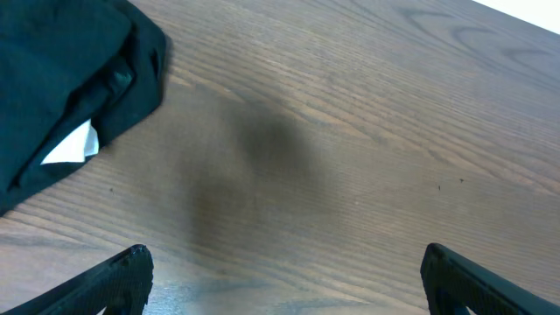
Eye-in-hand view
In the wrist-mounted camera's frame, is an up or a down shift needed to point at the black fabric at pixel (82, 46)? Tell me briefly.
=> Up, in the image.
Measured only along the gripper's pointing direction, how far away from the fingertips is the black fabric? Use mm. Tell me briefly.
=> About 154 mm.
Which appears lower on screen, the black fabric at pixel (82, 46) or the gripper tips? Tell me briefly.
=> In the picture, the gripper tips appear lower than the black fabric at pixel (82, 46).
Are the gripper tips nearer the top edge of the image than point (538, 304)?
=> Yes.
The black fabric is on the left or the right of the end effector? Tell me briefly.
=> Left!
